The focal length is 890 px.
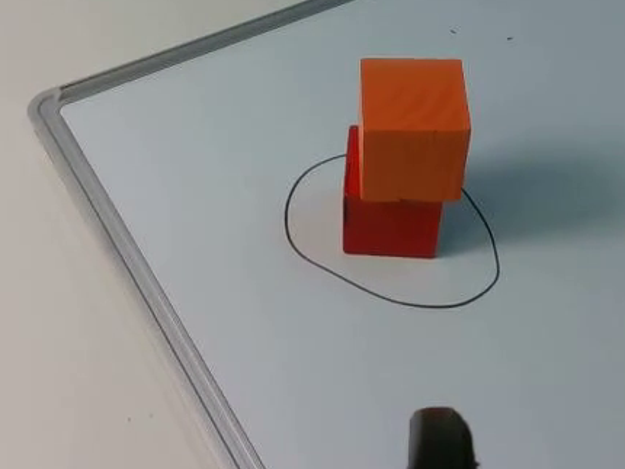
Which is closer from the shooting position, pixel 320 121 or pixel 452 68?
pixel 452 68

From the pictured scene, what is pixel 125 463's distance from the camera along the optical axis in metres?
0.41

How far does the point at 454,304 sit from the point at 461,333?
0.059ft

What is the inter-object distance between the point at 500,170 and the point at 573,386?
0.14 m

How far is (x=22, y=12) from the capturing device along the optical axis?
0.64 metres

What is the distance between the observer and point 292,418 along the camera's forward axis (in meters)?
0.42

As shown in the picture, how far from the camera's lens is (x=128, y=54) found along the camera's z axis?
0.61 meters

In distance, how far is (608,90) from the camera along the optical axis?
1.832 feet

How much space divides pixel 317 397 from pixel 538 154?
206 millimetres

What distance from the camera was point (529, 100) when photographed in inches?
21.83

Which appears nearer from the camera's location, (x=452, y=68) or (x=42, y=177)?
(x=452, y=68)

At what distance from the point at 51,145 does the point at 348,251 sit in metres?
0.20

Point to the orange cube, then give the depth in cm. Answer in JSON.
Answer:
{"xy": [414, 127], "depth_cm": 39.7}

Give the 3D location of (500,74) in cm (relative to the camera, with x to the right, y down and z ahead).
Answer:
(12.2, -10.4, 57.2)

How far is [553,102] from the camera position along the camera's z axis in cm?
55.3

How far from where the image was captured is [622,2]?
619 millimetres

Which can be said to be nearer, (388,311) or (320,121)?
(388,311)

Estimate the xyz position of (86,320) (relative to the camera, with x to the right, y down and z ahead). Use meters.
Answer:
(-0.115, 0.044, 0.464)
